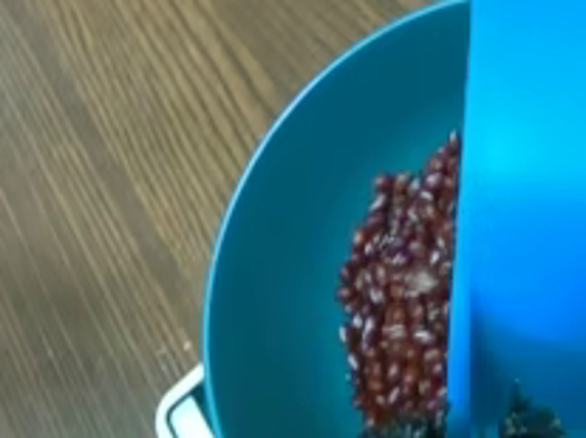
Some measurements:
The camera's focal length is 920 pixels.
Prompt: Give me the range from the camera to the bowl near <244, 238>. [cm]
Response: 27 cm or so.

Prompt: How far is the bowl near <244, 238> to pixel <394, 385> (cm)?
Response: About 6 cm, straight-line.

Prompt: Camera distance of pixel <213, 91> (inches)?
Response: 16 in from the camera.

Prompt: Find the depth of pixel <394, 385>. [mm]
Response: Maybe 283 mm.

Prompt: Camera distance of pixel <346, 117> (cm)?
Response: 27 cm.

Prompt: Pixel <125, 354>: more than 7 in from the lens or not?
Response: Yes

